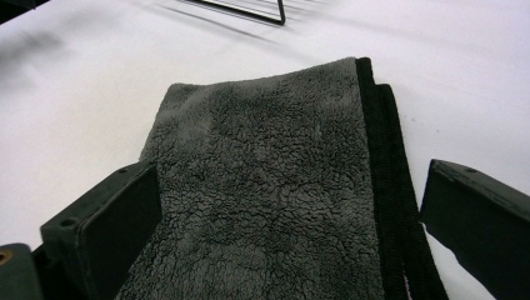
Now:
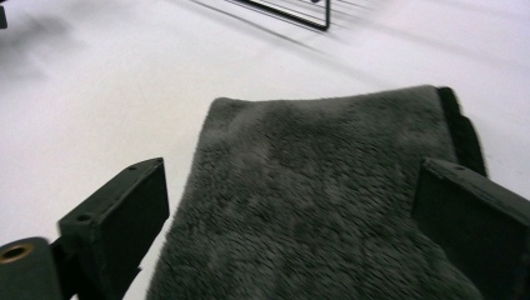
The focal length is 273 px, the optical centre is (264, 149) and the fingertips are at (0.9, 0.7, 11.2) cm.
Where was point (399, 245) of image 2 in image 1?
[310, 190]
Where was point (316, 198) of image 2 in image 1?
[245, 157]
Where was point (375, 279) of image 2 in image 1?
[285, 219]
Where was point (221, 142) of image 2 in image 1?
[172, 119]
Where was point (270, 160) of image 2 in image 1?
[212, 131]
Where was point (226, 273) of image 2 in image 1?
[163, 223]
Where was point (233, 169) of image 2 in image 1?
[179, 140]
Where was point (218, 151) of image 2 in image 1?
[168, 127]
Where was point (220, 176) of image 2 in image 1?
[167, 147]
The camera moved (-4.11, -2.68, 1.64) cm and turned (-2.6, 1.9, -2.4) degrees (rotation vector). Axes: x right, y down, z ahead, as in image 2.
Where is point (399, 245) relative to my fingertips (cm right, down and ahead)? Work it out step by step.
Same point in image 1: (310, 190)
Lens distortion: small
With the camera's turn undone = (310, 190) rotated by (2.6, -1.9, 2.4) degrees = (299, 179)
Parallax in x = 299 − 399 = -100 px
Pixels from centre = 299 − 264 = 35 px
Depth = (focal length × move right − pixels from centre × move ahead) ÷ parallax = (273 × (-4.11) − 35 × 1.64) ÷ (-100) = (-1122.03 − 57.4) ÷ (-100) = -1179.43 ÷ (-100) = 11.8 cm
Right of the camera = (x − centre x) × depth ÷ focal length = (399 − 264) × 11.8 ÷ 273 = 5.8 cm
Down from the camera = (y − centre y) × depth ÷ focal length = (245 − 149) × 11.8 ÷ 273 = 4.1 cm
Offset = (right, down, depth) − fingertips = (5.8, 4.1, 11.8) − (0.9, 0.7, 11.2) = (4.9, 3.4, 0.6) cm
Would the fingertips close on that exact spot? no
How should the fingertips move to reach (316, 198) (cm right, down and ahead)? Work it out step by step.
Same point in image 1: (245, 157)
Lens distortion: small
With the camera's turn undone = (245, 157) rotated by (2.6, -1.9, 2.4) degrees = (236, 144)
Parallax in x = 236 − 316 = -80 px
Pixels from centre = 236 − 264 = -28 px
Depth = (focal length × move right − pixels from centre × move ahead) ÷ parallax = (273 × (-4.11) − (-28) × 1.64) ÷ (-80) = (-1122.03 − (-45.92)) ÷ (-80) = -1076.11 ÷ (-80) = 13.5 cm
Right of the camera = (x − centre x) × depth ÷ focal length = (316 − 264) × 13.5 ÷ 273 = 2.6 cm
Down from the camera = (y − centre y) × depth ÷ focal length = (198 − 149) × 13.5 ÷ 273 = 2.4 cm
Offset = (right, down, depth) − fingertips = (2.6, 2.4, 13.5) − (0.9, 0.7, 11.2) = (1.7, 1.7, 2.3) cm
Would the fingertips close on that exact spot? no
